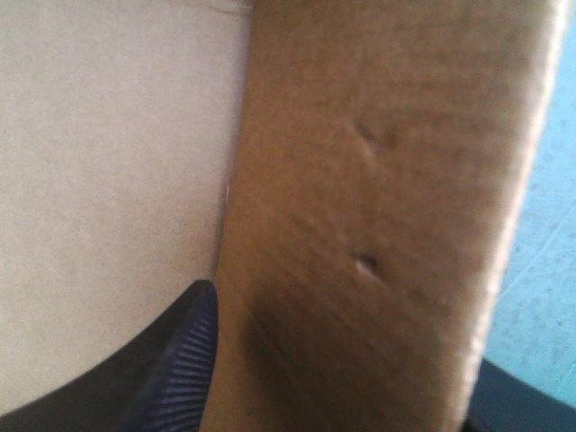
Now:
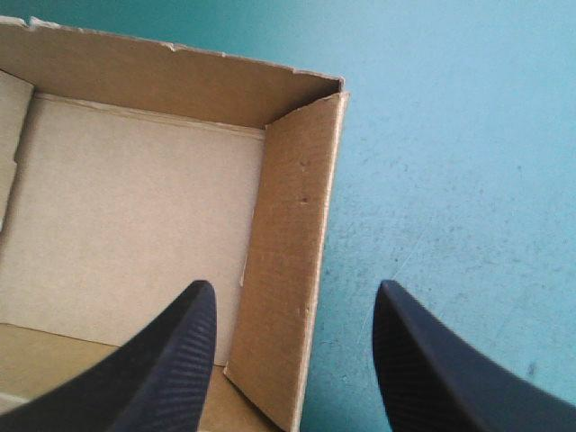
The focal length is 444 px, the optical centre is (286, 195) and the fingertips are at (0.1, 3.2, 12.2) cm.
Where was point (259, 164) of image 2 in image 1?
[237, 61]
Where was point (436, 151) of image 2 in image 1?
out of view
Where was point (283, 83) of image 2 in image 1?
out of view
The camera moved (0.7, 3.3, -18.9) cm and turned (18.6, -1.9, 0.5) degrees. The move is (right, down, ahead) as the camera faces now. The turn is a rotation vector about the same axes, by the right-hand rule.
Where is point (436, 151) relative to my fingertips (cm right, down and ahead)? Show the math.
In image 1: out of view, so can't triangulate
Depth ≈ 34.0 cm
Right of the camera = (x − centre x) × depth ÷ focal length = (436 − 286) × 34.0 ÷ 444 = 11.5 cm
Down from the camera = (y − centre y) × depth ÷ focal length = (151 − 195) × 34.0 ÷ 444 = -3.4 cm
Offset = (right, down, depth) − fingertips = (11.5, -3.4, 34.0) − (0.1, 3.2, 12.2) = (11.4, -6.6, 21.8) cm
Would closing now pinch that exact spot? no
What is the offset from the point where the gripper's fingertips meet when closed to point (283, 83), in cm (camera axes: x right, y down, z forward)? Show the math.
In image 1: out of view, so can't triangulate
Depth ≈ 25.3 cm
Right of the camera = (x − centre x) × depth ÷ focal length = (283 − 286) × 25.3 ÷ 444 = -0.2 cm
Down from the camera = (y − centre y) × depth ÷ focal length = (83 − 195) × 25.3 ÷ 444 = -6.4 cm
Offset = (right, down, depth) − fingertips = (-0.2, -6.4, 25.3) − (0.1, 3.2, 12.2) = (-0.3, -9.6, 13.1) cm
Would closing now pinch that exact spot? no
